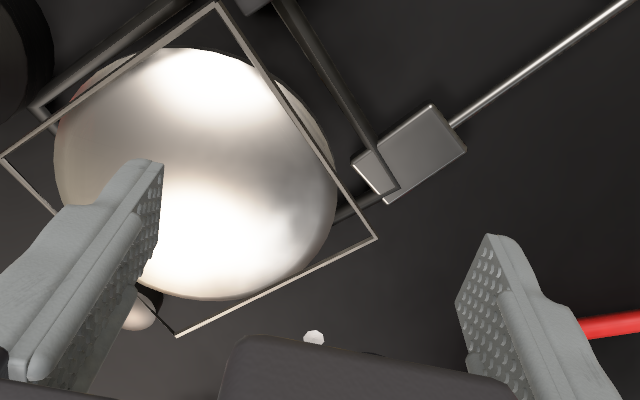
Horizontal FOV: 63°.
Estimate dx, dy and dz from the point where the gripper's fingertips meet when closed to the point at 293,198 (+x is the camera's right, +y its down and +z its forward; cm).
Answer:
(-1.2, -1.2, 8.7)

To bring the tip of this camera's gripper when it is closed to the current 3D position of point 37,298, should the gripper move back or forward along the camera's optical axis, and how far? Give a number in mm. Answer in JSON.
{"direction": "back", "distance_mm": 65}

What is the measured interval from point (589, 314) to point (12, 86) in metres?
0.378

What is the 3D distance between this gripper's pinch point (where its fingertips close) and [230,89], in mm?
93

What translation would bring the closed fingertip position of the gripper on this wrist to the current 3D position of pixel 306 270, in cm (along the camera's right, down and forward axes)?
(-0.6, 2.4, 10.4)

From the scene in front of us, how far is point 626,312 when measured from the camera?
0.351 meters

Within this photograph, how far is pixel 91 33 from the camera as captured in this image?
280mm

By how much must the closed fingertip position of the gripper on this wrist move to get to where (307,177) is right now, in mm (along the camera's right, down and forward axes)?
(-5, -22, 82)

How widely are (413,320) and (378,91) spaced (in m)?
0.168

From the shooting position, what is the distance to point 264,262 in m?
0.264

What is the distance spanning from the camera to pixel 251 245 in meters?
0.259

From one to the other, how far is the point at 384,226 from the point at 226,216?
0.118 m

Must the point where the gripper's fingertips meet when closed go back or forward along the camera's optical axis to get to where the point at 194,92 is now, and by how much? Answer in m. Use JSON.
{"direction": "forward", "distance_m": 0.064}

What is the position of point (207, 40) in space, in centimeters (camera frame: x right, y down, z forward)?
(-6.0, -8.5, 27.9)

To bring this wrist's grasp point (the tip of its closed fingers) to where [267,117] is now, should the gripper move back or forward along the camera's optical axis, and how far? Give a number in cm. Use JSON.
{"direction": "forward", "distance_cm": 6.8}

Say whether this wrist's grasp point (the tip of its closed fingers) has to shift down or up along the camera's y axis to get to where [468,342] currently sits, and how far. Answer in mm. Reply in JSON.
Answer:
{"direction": "down", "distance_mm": 29}

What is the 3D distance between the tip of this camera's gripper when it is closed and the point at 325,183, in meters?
0.087

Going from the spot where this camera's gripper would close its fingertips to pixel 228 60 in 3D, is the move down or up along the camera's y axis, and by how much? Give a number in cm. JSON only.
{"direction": "up", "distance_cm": 7.0}

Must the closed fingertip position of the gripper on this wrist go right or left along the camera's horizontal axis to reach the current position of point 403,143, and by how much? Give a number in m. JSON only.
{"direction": "right", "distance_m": 0.047}

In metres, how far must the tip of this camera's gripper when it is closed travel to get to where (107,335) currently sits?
0.065
